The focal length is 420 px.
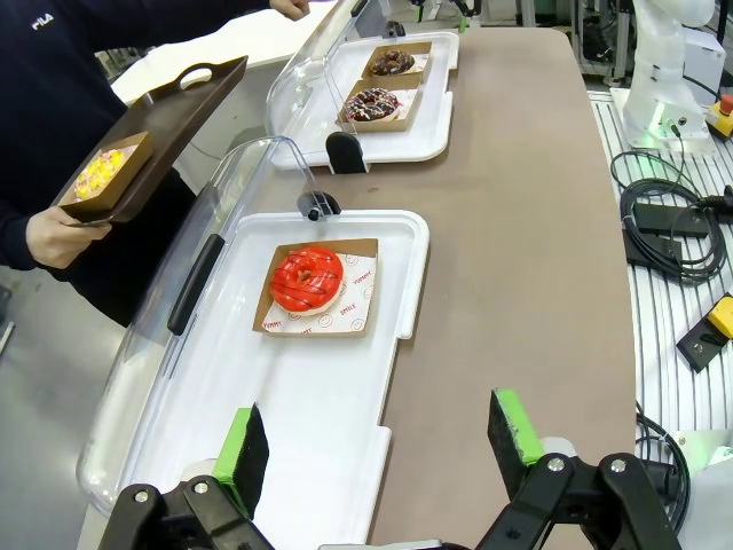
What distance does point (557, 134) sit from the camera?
0.59 meters

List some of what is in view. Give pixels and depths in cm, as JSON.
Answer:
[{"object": "red donut", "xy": [306, 279], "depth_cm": 50.4}]

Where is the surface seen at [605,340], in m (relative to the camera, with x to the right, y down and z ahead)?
(0.263, 0.066, 0.402)

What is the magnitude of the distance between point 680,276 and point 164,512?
72.4cm

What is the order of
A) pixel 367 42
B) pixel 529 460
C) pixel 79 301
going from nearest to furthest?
pixel 529 460 → pixel 367 42 → pixel 79 301

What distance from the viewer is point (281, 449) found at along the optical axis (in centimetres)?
41.8

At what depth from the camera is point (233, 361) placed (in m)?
0.50

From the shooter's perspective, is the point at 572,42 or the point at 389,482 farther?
the point at 572,42

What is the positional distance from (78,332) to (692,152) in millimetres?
2728

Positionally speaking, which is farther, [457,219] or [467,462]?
[457,219]

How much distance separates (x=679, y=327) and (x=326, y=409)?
538mm

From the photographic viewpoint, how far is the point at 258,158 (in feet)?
1.38

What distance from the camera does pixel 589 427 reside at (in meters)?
0.36

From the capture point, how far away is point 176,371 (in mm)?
509

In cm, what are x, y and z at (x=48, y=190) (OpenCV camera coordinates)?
(-49.1, -13.9, 49.9)

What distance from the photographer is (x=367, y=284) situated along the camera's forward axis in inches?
19.67

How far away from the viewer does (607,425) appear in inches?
13.91

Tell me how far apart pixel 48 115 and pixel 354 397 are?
0.60 metres
